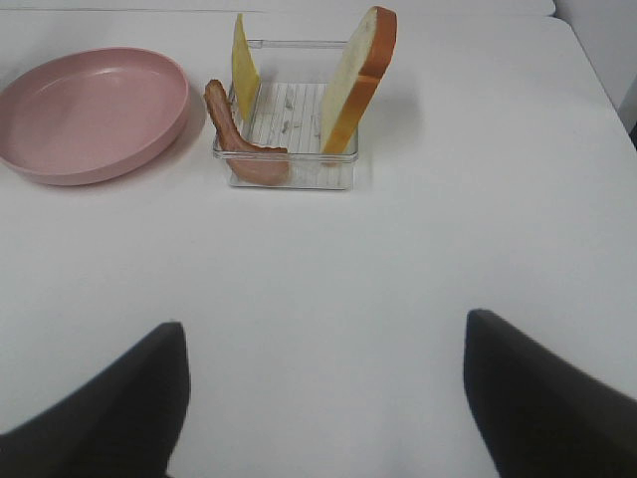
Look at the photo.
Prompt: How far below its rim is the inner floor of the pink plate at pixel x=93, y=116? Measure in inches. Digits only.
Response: 0.9

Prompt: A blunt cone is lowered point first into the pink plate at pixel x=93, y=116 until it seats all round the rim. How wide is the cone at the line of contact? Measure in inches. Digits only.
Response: 7.7

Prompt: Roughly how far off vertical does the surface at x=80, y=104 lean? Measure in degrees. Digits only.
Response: 89

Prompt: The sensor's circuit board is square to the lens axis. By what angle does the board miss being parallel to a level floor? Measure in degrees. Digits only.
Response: 37

